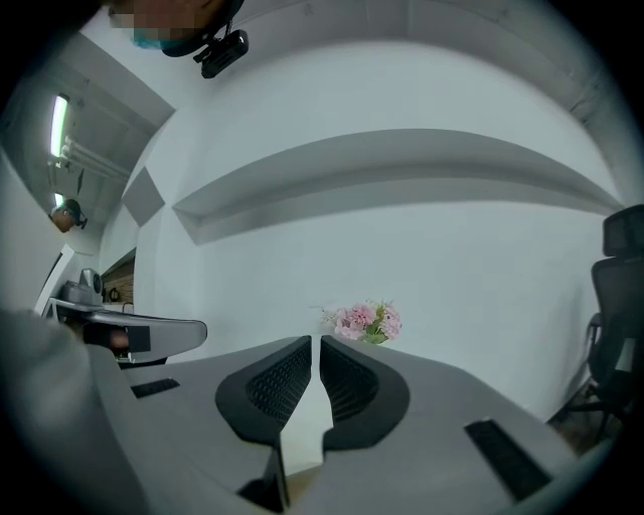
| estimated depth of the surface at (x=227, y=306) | 51.5 cm. |
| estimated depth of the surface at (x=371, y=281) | 41.0 cm. |
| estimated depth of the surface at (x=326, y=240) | 45.6 cm. |
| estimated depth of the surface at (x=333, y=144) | 35.0 cm. |
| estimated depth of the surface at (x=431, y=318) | 35.5 cm. |
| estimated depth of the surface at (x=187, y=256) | 55.7 cm. |
